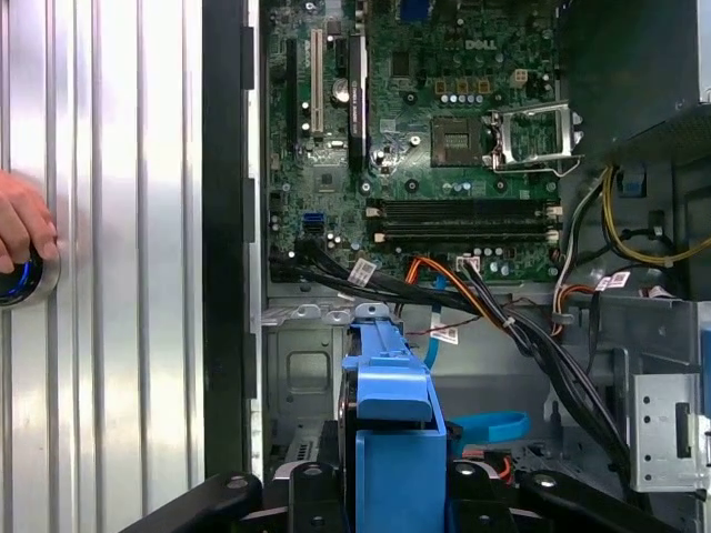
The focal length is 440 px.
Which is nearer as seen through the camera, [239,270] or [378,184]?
[239,270]

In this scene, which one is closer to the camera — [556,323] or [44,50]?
[556,323]

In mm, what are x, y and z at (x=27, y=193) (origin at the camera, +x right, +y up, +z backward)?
(-267, 64, -358)

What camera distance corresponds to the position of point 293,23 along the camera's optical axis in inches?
14.65

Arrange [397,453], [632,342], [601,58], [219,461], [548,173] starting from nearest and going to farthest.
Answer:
[397,453]
[219,461]
[632,342]
[601,58]
[548,173]

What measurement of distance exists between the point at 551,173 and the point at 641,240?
0.333ft

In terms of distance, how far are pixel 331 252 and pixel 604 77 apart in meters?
0.242

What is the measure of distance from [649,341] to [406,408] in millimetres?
226

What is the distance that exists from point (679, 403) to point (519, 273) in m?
0.163

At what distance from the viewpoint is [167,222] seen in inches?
15.16

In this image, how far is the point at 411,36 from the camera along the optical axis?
1.228 feet

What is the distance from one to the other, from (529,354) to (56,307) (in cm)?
39.4

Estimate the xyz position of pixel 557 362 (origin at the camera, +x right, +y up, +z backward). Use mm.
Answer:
(134, -60, -287)

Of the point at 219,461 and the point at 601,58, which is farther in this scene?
the point at 601,58

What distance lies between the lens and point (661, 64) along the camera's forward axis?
26.1cm

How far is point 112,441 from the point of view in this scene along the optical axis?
381 mm

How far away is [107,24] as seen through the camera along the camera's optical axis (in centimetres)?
38.5

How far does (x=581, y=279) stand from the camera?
379 mm

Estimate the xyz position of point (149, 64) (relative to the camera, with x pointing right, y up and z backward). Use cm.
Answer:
(-17.9, 18.2, -38.6)

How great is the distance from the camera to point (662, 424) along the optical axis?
0.225 m

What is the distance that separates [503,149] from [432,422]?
0.304m

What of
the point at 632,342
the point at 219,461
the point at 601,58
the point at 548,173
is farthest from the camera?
the point at 548,173

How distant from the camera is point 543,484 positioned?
107 mm
